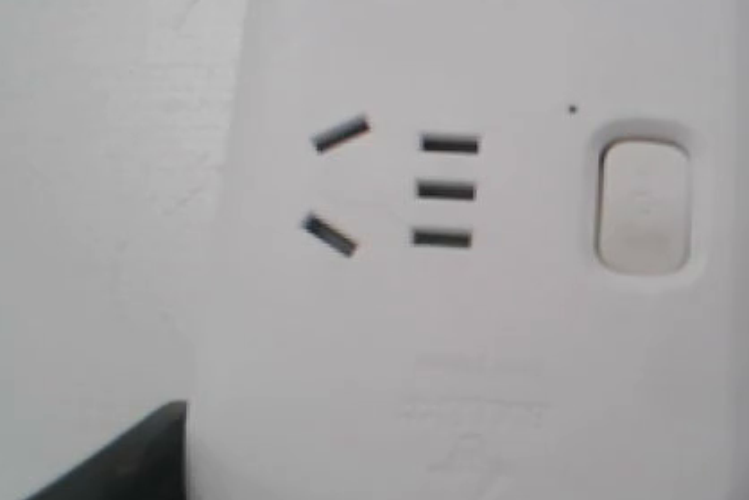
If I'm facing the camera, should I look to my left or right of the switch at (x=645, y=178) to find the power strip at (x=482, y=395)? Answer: right
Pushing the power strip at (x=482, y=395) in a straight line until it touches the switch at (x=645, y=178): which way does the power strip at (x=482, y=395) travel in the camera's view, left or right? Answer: right
